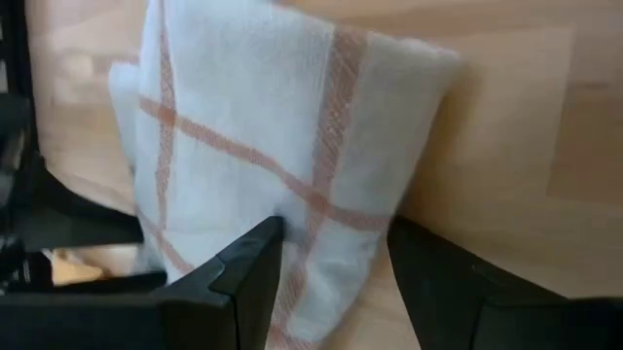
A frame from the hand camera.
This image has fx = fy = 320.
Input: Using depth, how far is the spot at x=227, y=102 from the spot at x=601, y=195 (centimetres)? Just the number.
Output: 11.6
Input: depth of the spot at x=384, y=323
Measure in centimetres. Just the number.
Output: 10.6
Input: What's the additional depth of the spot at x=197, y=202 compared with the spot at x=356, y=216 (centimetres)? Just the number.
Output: 4.5
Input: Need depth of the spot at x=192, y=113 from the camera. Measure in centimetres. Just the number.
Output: 13.6
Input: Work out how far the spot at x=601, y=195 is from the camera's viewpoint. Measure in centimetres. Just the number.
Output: 7.0
